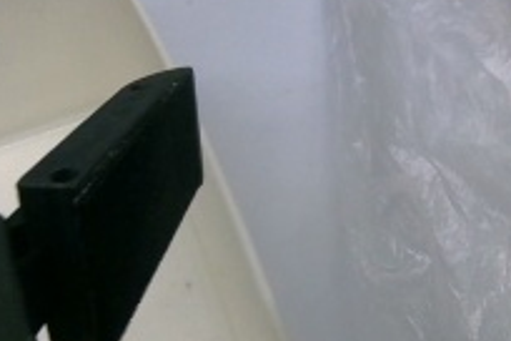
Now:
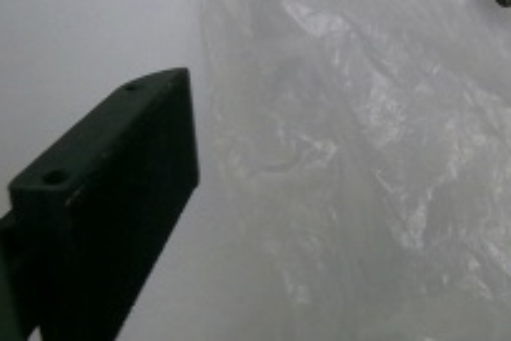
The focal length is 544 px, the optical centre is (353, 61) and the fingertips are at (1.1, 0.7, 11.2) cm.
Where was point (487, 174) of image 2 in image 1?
out of view
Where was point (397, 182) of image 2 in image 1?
[462, 291]
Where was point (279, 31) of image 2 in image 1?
[388, 171]
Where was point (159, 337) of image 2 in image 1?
out of view
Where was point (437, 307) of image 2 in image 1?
out of view
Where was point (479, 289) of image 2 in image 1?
out of view
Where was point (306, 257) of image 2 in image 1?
[413, 329]
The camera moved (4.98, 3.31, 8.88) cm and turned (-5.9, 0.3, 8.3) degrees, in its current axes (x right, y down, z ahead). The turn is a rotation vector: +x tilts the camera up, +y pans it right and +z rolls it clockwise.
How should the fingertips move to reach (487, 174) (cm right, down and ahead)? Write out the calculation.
In image 1: out of view, so can't triangulate
Depth ≈ 16.1 cm
Right of the camera = (x − centre x) × depth / focal length = (487 − 353) × 16.1 / 544 = 4.0 cm
Down from the camera = (y − centre y) × depth / focal length = (174 − 61) × 16.1 / 544 = 3.3 cm
From the fingertips = (right, down, depth) − fingertips = (4.0, 3.3, 16.1) − (1.1, 0.7, 11.2) = (2.9, 2.6, 4.9) cm
Between the fingers? no
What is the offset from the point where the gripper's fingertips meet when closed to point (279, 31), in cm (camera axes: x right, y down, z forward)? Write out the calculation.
In image 1: (388, 171)
Lens distortion: small
With the camera's turn undone = (388, 171) rotated by (5.9, -0.3, -8.3) degrees = (396, 108)
Parallax in x = 396 − 279 = 117 px
Pixels from centre = 396 − 353 = 43 px
Depth = (focal length × move right − pixels from centre × move ahead) / parallax = (544 × 4.98 − 43 × 8.88) / 117 = (2709.12 − 381.84) / 117 = 2327.28 / 117 = 19.9 cm
Right of the camera = (x − centre x) × depth / focal length = (279 − 353) × 19.9 / 544 = -2.7 cm
Down from the camera = (y − centre y) × depth / focal length = (31 − 61) × 19.9 / 544 = -1.1 cm
From the fingertips = (right, down, depth) − fingertips = (-2.7, -1.1, 19.9) − (1.1, 0.7, 11.2) = (-3.8, -1.8, 8.7) cm
Between the fingers? no
